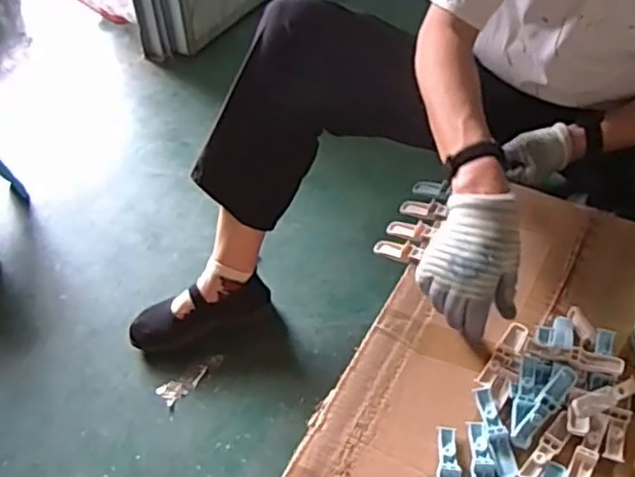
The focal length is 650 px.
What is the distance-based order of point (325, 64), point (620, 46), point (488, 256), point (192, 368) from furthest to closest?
point (192, 368) → point (325, 64) → point (620, 46) → point (488, 256)

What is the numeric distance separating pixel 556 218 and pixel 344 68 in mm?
367

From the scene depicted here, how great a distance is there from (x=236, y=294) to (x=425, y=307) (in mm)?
429

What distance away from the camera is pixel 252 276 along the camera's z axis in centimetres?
109.3

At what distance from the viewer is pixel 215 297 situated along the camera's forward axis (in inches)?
40.98

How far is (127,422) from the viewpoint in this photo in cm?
99.0

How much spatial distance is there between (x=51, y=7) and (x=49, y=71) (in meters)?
0.225

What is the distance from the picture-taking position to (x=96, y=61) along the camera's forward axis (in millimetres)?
1518

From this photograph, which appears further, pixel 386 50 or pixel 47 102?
pixel 47 102

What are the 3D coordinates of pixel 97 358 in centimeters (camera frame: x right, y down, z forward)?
(-36.3, 20.1, 104.7)

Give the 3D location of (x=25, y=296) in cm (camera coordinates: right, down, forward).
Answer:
(-50.7, 10.4, 111.9)

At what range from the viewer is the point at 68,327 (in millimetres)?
1083

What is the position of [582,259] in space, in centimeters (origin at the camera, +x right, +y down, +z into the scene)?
(32.1, 2.8, 79.1)

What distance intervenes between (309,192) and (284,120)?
35.0 centimetres

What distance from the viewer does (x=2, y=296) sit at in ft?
3.645

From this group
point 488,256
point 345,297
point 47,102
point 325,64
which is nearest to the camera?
point 488,256

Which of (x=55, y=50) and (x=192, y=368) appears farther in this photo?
(x=55, y=50)

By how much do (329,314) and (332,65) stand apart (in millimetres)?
411

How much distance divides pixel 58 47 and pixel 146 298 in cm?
72.3

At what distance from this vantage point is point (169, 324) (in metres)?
1.046

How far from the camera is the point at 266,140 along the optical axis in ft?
3.142

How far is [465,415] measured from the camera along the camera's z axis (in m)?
0.660

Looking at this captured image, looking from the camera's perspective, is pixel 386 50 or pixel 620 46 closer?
pixel 620 46
